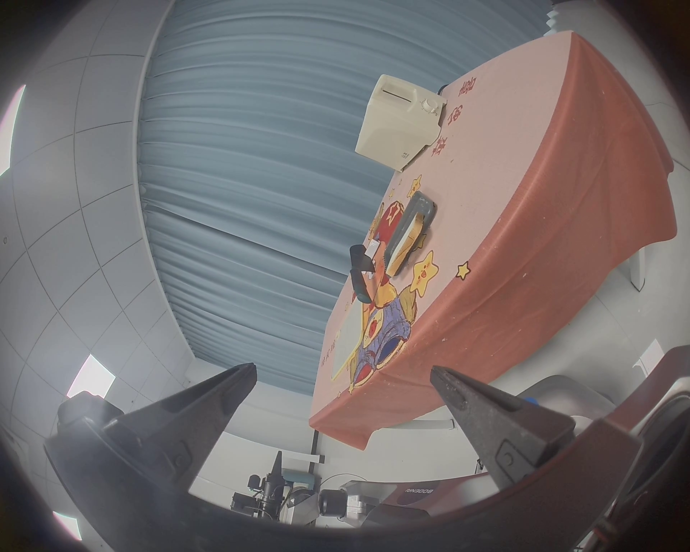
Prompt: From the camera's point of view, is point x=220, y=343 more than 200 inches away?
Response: No

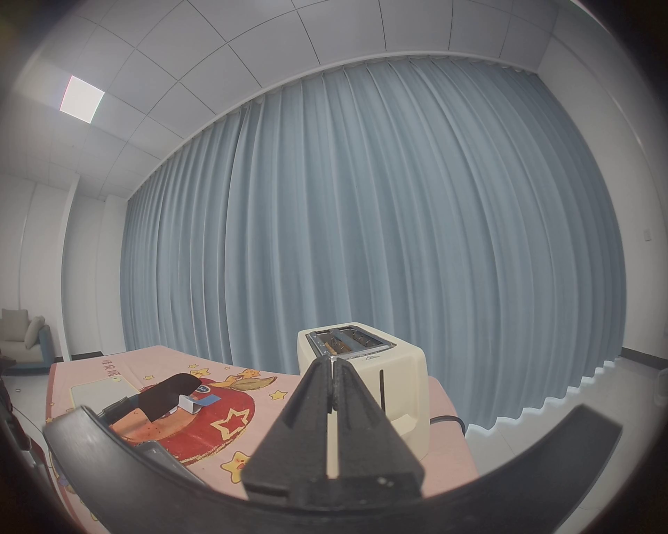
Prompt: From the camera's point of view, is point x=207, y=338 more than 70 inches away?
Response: No

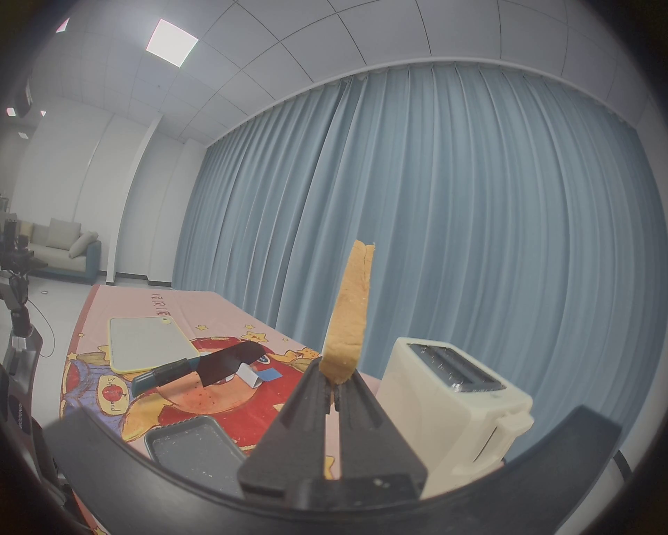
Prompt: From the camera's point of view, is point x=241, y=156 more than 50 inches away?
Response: Yes

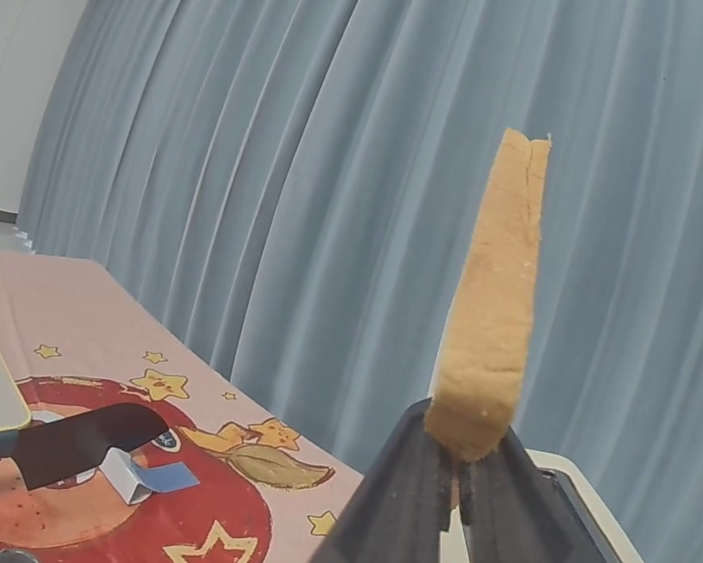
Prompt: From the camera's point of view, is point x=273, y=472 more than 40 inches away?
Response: No

